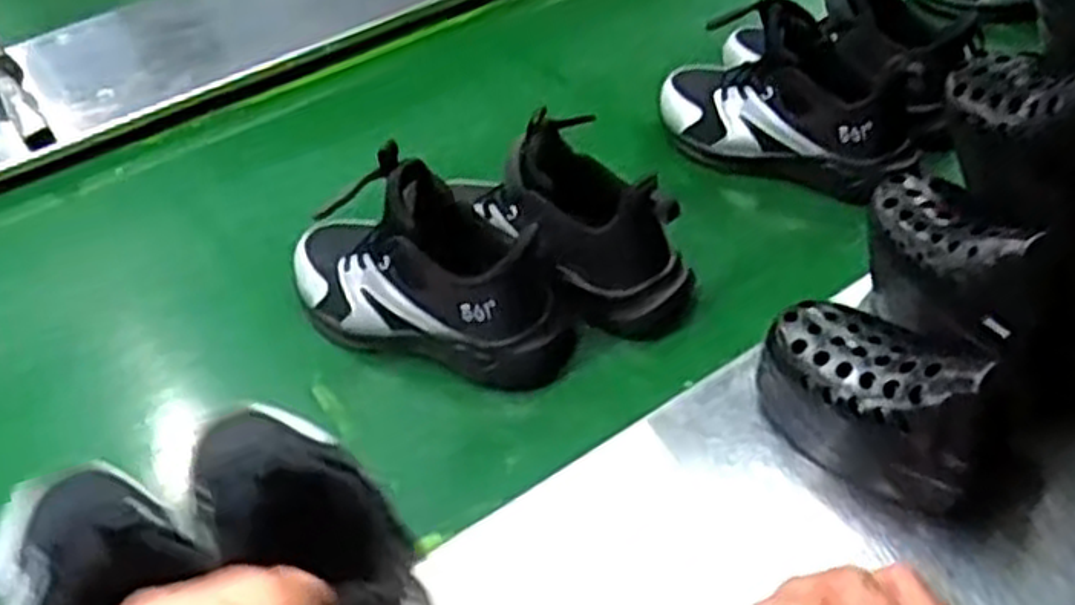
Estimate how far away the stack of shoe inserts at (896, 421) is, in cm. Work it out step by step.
Edges: (758, 362), (1001, 437)
Physical size across the line of sight ≈ 12.5 cm
Size in the image = √((1001 − 758)² + (437 − 362)²) = 254 px
Focal length ≈ 1030 px
Depth = focal length × physical size / size in the image = 1030 × 12.5 / 254 = 50.7 cm
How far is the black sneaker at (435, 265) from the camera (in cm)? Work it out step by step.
Edges: (318, 213), (563, 368)
Physical size across the line of sight ≈ 18.0 cm
Size in the image = √((563 − 318)² + (368 − 213)²) = 290 px
Depth = focal length × physical size / size in the image = 1030 × 18.0 / 290 = 63.9 cm
